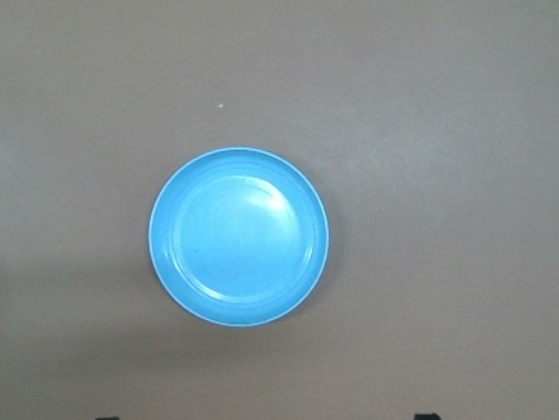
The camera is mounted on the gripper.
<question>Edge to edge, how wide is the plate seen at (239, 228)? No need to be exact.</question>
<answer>20cm</answer>
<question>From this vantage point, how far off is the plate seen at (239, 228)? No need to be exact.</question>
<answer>56cm</answer>
